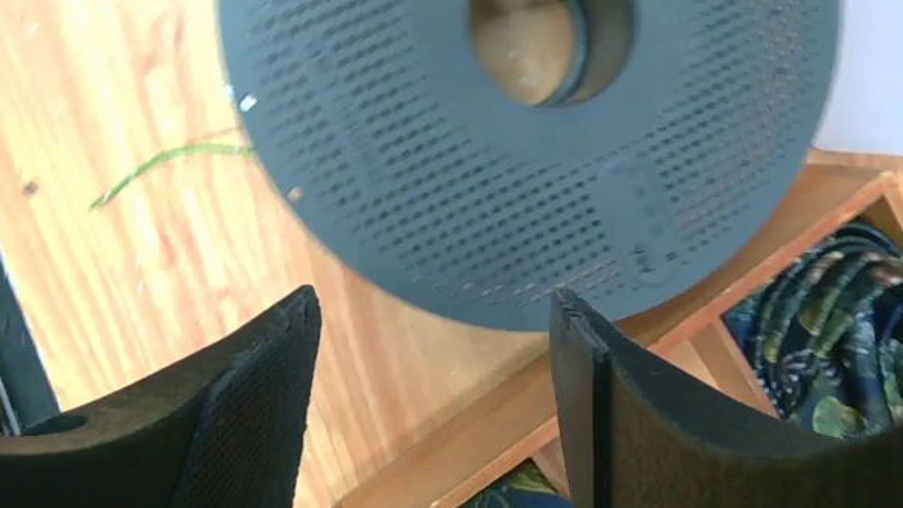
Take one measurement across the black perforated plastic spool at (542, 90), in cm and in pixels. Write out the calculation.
True span ~ 19.2 cm
Endpoints: (233, 90), (826, 90)
Span in the image = 826 - 233 = 593 px
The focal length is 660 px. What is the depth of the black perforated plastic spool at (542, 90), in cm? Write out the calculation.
Depth = focal length * true span / span in the image = 660 * 19.2 / 593 = 21.4 cm
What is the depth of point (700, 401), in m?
0.086
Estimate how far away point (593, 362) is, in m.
0.103
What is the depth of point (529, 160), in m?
0.208
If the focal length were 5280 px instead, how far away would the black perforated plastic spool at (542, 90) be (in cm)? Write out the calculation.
Depth = focal length * true span / span in the image = 5280 * 19.2 / 593 = 171.0 cm
